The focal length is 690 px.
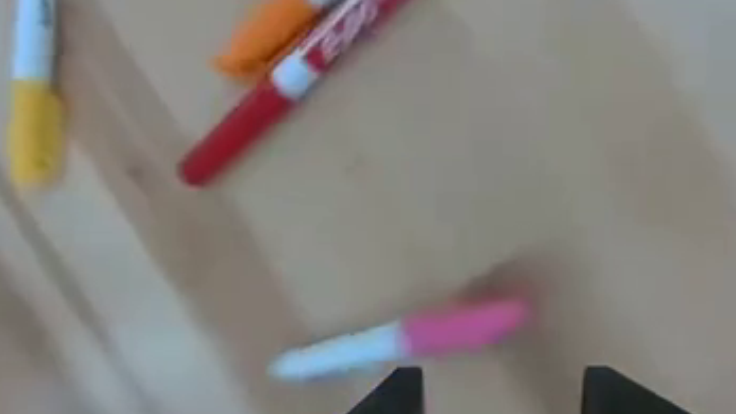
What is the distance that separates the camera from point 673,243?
0.616 feet

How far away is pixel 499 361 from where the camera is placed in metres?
0.21

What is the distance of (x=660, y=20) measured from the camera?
0.598 ft

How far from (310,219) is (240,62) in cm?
5.2

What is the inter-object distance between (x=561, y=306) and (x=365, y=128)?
3.19 inches

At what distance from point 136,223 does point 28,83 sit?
0.188 feet

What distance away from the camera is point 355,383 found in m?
0.23

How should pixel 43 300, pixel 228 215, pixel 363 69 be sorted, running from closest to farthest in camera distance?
1. pixel 363 69
2. pixel 228 215
3. pixel 43 300

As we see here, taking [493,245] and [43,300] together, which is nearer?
[493,245]

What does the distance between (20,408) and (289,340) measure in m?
0.13

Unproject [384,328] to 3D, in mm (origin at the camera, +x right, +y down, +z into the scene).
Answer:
(6, 38, 216)

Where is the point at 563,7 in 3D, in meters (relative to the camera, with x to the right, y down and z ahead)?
(0.054, -0.055, 0.191)

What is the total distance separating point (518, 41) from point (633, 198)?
0.181ft

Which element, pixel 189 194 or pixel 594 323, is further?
pixel 189 194

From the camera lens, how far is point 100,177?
0.836ft

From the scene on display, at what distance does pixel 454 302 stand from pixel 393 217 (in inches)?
1.30

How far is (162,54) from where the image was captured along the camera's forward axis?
0.24m

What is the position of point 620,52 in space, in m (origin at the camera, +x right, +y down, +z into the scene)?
(0.070, -0.043, 0.187)

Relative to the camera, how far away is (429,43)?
20.6 cm

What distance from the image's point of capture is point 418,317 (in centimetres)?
21.0

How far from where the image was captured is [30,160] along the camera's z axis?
253 millimetres

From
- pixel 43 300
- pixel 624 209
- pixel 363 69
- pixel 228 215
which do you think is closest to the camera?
pixel 624 209

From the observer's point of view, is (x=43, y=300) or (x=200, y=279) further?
(x=43, y=300)
